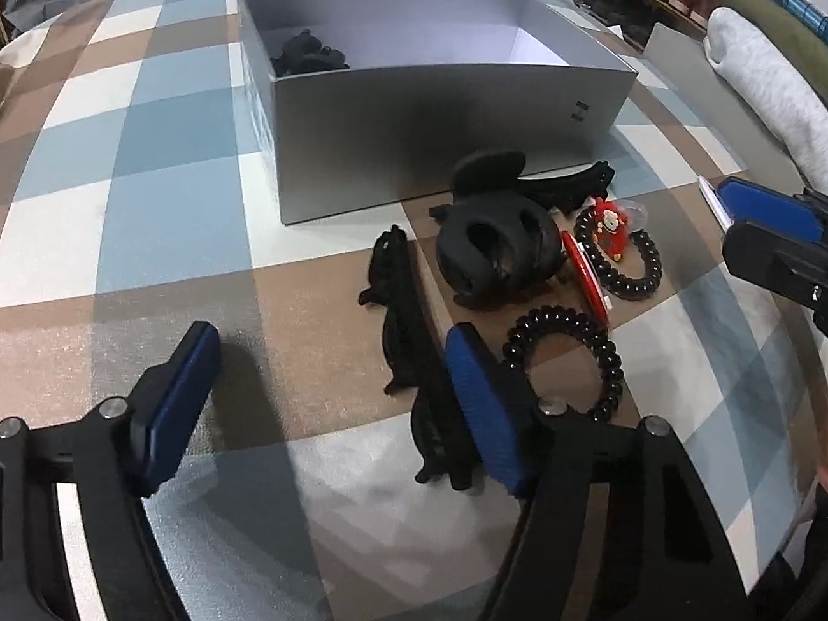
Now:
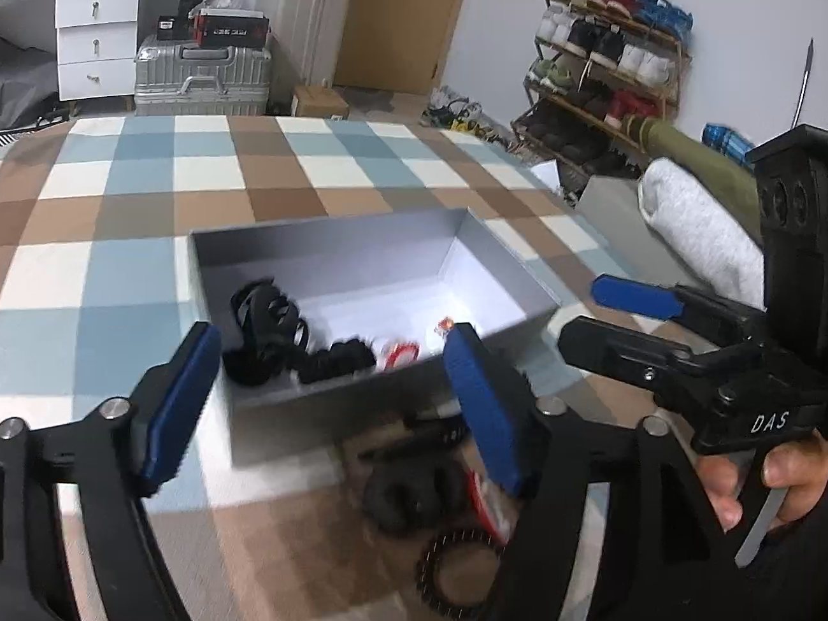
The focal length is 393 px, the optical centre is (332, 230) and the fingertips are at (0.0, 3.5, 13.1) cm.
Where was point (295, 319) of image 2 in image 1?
[338, 60]
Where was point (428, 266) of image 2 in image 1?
[495, 53]
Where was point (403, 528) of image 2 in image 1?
[486, 293]
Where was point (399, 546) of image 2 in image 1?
[481, 321]
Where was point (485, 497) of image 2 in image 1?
[585, 257]
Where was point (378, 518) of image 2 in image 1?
[454, 281]
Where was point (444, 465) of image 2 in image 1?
[534, 210]
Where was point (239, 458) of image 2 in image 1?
[289, 215]
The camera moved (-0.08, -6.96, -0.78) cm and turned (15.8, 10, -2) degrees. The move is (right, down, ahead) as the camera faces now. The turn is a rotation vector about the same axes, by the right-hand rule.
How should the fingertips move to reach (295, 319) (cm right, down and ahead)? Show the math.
Match in image 1: (338, 60)
Lens distortion: too large to triangulate
Depth by eye ≈ 19.0 cm
Right of the camera = (x − centre x) × depth ÷ focal length = (295 − 332) × 19.0 ÷ 393 = -1.8 cm
Down from the camera = (y − centre y) × depth ÷ focal length = (319 − 230) × 19.0 ÷ 393 = 4.3 cm
From the fingertips = (right, down, depth) − fingertips = (-1.8, 4.3, 19.0) − (0.0, 3.5, 13.1) = (-1.8, 0.8, 5.9) cm
Between the fingers? no
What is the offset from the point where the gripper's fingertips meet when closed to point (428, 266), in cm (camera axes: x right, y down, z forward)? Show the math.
Match in image 1: (495, 53)
Lens distortion: too large to triangulate
Depth by eye ≈ 26.5 cm
Right of the camera = (x − centre x) × depth ÷ focal length = (428 − 332) × 26.5 ÷ 393 = 6.5 cm
Down from the camera = (y − centre y) × depth ÷ focal length = (266 − 230) × 26.5 ÷ 393 = 2.4 cm
From the fingertips = (right, down, depth) − fingertips = (6.5, 2.4, 26.5) − (0.0, 3.5, 13.1) = (6.5, -1.1, 13.4) cm
Between the fingers? no
